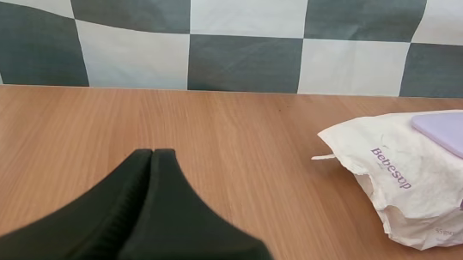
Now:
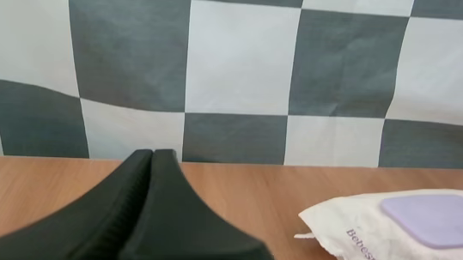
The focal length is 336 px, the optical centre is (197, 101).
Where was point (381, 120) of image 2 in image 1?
[407, 44]
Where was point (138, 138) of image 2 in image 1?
[140, 64]
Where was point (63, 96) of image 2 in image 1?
[56, 17]
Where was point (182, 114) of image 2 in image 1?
[187, 36]
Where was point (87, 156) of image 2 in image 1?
[85, 83]
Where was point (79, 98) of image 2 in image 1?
[74, 19]
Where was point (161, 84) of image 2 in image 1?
[163, 1]
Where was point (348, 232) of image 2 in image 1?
[373, 151]
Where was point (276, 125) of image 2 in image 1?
[290, 50]
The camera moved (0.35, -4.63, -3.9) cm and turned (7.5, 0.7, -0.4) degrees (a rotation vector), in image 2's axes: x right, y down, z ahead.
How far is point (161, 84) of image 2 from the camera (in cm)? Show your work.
Match in image 1: (163, 1)
Lens distortion: small
Without the rotation = (163, 1) rotated by (-7.5, -0.7, 0.4) degrees = (160, 47)
Parallax in y = 47 - 84 = -37 px
Pixels from centre = 47 - 101 = -54 px
Depth = (focal length * move down - pixels from centre * move ahead) / parallax = (336 * (-4.63) - (-54) * (-3.9)) / (-37) = (-1555.68 - 210.6) / (-37) = -1766.28 / (-37) = 47.7 cm
